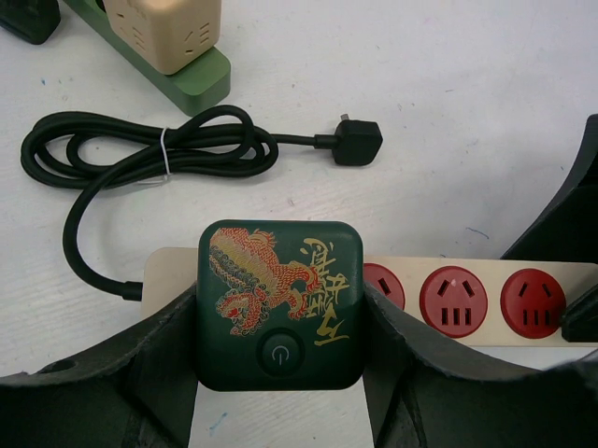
Prompt: Is distance camera to the loose black plug at pixel 357,142 smaller than 700 millimeters?
[A] Yes
[B] No
Response: A

Prompt: quick q: the beige cube at pixel 163,32 farther from cam than the cream socket strip at pixel 169,271?
[A] Yes
[B] No
Response: A

Prompt: Find the distance between the surface at 418,201 and the camera.
[A] 1326 millimeters
[B] 315 millimeters
[C] 509 millimeters
[D] 821 millimeters
Response: B

Prompt: How much distance separates the camera from the surface at 140,62?
[A] 546 millimeters
[B] 262 millimeters
Response: B

Prompt: depth of the surface at 327,303
[A] 177 millimeters
[B] 118 millimeters
[C] 78 millimeters
Response: B

